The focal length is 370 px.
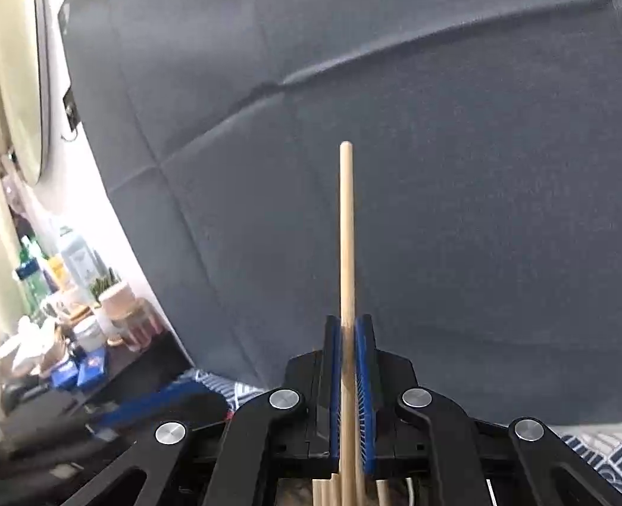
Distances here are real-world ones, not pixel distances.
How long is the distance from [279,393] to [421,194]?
0.539 feet

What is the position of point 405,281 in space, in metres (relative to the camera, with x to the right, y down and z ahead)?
(0.066, 0.020, 0.252)

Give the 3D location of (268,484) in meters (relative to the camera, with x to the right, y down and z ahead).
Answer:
(-0.009, 0.045, 0.061)

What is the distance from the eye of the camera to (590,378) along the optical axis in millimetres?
200

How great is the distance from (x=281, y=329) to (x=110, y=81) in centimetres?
34.6

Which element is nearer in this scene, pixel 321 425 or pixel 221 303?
pixel 321 425

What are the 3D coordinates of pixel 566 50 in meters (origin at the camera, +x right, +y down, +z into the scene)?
(0.124, -0.099, 0.127)

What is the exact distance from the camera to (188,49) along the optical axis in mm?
262

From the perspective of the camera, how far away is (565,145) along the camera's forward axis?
0.494ft

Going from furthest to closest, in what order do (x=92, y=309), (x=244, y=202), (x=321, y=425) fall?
1. (x=92, y=309)
2. (x=244, y=202)
3. (x=321, y=425)

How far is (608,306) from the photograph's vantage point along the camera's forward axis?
0.565ft

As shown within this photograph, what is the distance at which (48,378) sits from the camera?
0.52 meters

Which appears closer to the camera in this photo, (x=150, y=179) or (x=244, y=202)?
(x=244, y=202)

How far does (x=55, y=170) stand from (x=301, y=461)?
2.509 ft

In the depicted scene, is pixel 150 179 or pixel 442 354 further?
pixel 150 179

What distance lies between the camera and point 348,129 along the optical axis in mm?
219

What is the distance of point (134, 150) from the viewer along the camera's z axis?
1.234 feet

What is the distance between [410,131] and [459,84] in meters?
0.04

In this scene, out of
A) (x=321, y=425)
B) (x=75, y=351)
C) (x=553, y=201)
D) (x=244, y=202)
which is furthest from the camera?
(x=75, y=351)

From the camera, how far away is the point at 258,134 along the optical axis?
0.26 m

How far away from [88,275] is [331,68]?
23.82 inches

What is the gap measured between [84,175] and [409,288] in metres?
0.53

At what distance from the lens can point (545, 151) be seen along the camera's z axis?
0.16 metres
